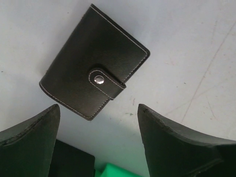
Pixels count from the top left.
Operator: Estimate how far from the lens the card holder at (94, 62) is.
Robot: I'd estimate 158mm.
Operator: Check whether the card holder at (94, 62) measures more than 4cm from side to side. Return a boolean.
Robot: True
